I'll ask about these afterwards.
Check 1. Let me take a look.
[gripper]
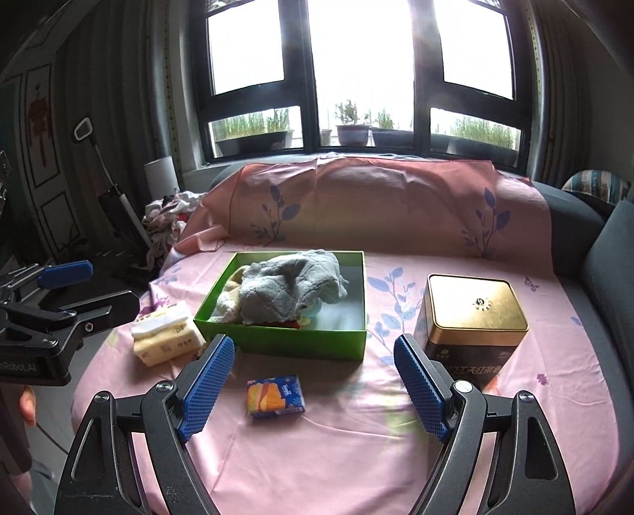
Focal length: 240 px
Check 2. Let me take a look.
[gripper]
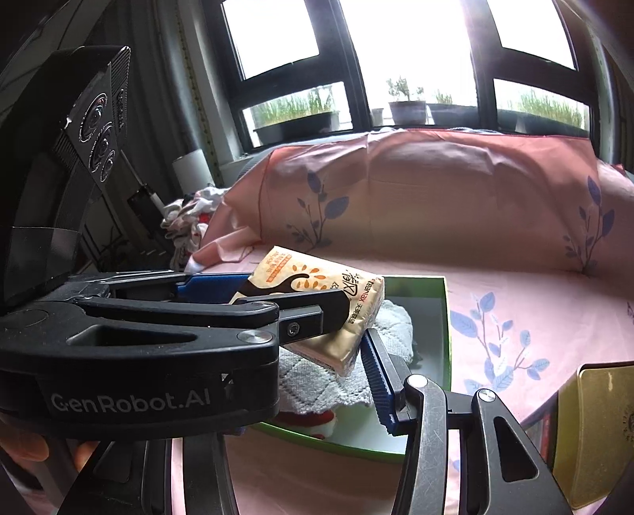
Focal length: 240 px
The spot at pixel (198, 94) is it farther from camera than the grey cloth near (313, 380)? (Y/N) Y
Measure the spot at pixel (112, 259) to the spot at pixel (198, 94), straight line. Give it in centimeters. approx. 164.5 cm
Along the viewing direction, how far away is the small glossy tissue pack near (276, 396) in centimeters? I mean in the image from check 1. approx. 28.8 cm
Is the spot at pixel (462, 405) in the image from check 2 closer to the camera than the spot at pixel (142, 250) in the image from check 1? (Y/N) Y
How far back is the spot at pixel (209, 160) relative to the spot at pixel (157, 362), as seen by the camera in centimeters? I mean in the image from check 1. approx. 95.6 cm
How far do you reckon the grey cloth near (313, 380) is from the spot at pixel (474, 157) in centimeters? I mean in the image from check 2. approx. 44.6 cm
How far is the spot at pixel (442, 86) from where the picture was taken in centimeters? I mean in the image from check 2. approx. 73.7 cm
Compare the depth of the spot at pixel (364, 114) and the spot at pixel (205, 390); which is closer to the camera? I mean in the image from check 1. the spot at pixel (205, 390)
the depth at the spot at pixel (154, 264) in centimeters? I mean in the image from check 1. approx. 76.8 cm
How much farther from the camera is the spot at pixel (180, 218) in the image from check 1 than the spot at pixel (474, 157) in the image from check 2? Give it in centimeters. 36.0 cm
